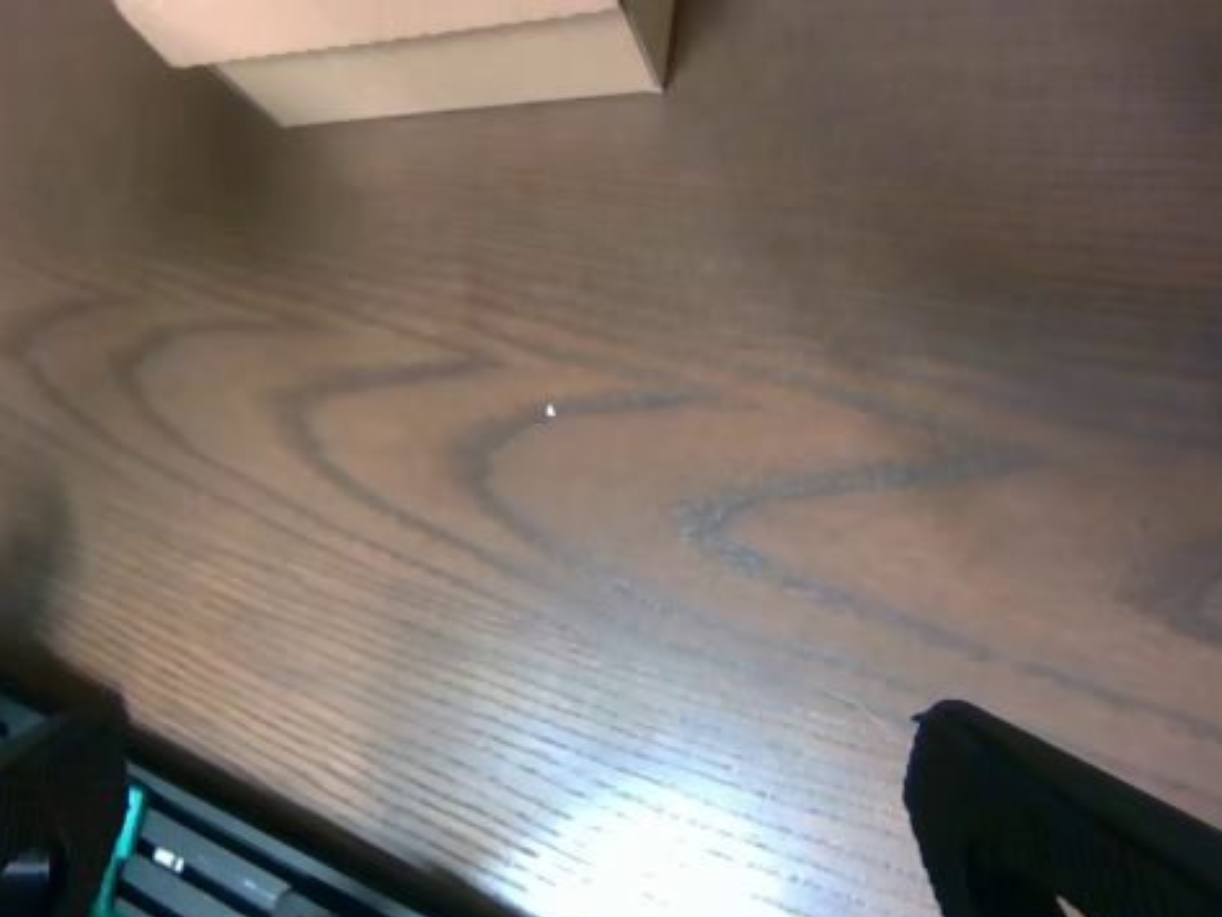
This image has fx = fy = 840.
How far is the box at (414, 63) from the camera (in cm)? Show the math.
True size ≈ 20.5 cm
Edges: (171, 63), (665, 63)
Size in pixels = 665 - 171 = 494 px
Distance = focal length · true size / size in pixels = 840 · 20.5 / 494 = 34.9 cm
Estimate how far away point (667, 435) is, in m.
0.314
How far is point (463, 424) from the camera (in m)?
0.349
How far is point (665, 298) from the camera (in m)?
0.323
